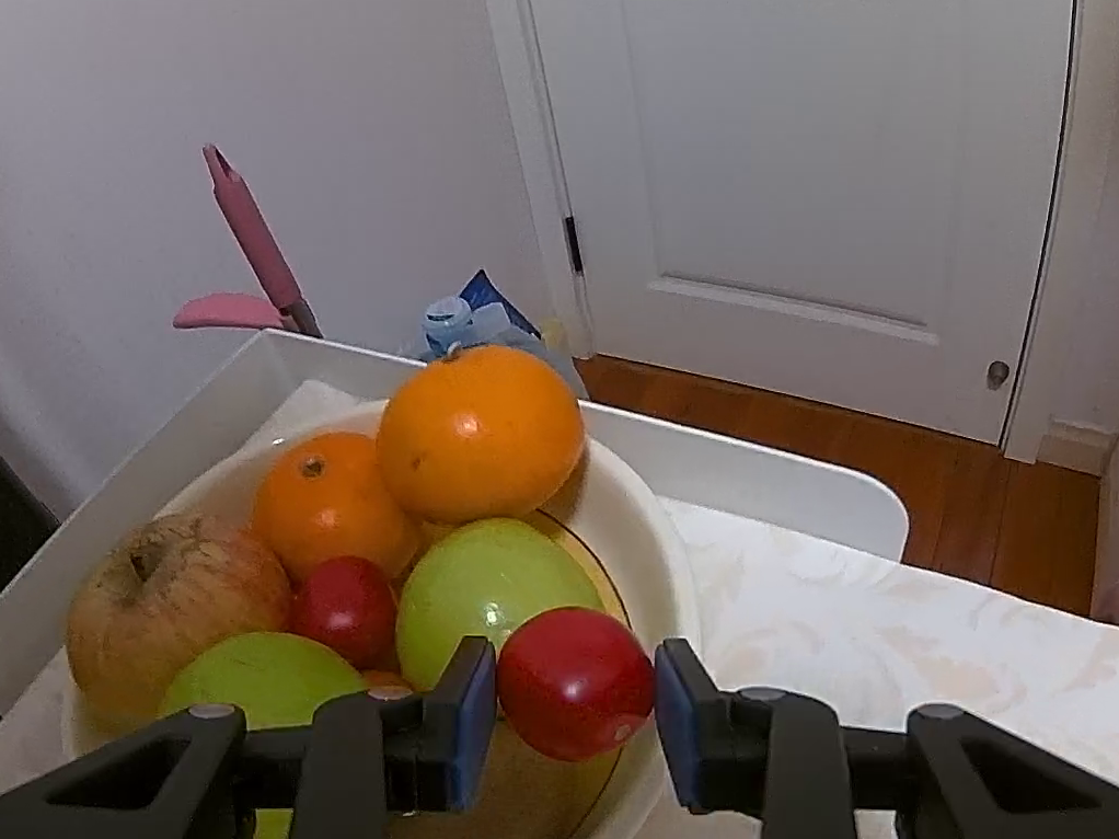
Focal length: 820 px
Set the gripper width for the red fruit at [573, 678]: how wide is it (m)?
0.027 metres
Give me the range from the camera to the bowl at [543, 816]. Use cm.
18.1 centimetres
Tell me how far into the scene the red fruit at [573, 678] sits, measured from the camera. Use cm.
13.6 centimetres
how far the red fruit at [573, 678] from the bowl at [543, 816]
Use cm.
6.6 centimetres
